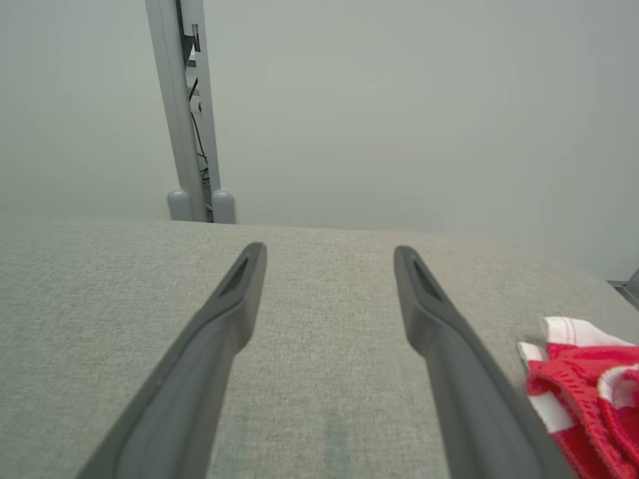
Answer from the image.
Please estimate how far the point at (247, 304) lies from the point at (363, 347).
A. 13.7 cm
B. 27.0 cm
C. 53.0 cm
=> A.
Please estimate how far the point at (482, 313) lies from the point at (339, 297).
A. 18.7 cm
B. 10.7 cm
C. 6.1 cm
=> B.
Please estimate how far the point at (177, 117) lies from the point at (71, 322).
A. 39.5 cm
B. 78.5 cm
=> A.
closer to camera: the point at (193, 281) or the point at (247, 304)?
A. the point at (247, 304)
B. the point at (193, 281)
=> A.
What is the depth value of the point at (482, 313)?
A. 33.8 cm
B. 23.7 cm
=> B.
